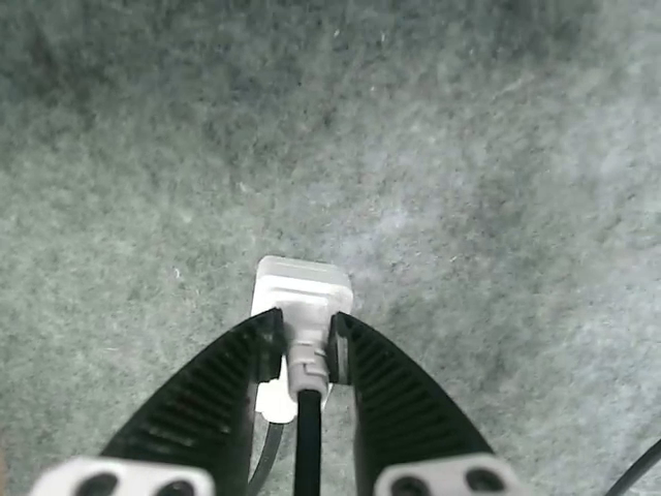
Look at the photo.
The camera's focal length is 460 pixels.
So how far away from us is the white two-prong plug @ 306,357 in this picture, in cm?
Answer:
about 12 centimetres
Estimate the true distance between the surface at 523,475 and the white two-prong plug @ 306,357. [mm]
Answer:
about 118 millimetres
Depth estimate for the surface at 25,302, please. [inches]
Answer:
about 6 inches
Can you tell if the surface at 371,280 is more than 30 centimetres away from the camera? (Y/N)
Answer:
N
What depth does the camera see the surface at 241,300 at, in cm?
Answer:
about 15 centimetres
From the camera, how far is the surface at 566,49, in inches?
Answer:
about 4 inches
